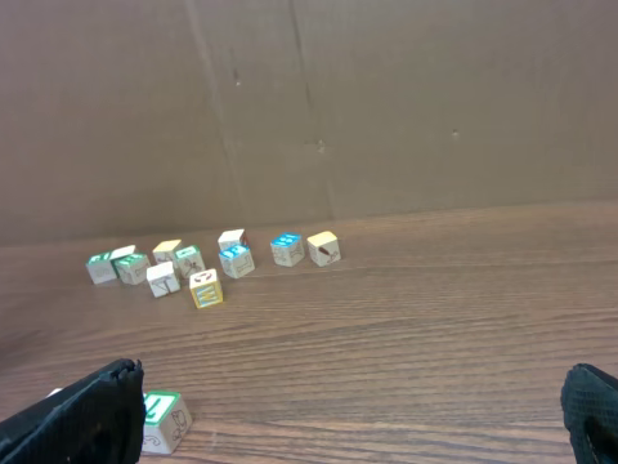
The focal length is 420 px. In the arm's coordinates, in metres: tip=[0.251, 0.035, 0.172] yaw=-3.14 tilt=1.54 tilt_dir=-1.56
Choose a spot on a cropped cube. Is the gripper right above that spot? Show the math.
Cropped cube: at (287, 246)
Spot straight below the gripper: below the picture
Gap right in the picture ≈ -0.123 m
Gap up in the picture ≈ 0.393 m
Picture right, in the arm's axes = (cos(yaw), sin(yaw)) = (cos(-3.14), sin(-3.14)) = (-1.000, -0.002)
Picture up, in the arm's axes = (-sin(yaw), cos(yaw)) = (0.002, -1.000)
Move = gap right × picture right + gap up × picture up = -0.123 × (-1.000, -0.002) + 0.393 × (0.002, -1.000) = (0.124, -0.393) m
New position = tip + move = (0.251, 0.035) + (0.124, -0.393) = (0.375, -0.358) m
Length of the move = √(0.124² + (-0.393)²) = 0.412 m
Lined up (within 0.02 m)? 0.412 ≥ 0.02, so no
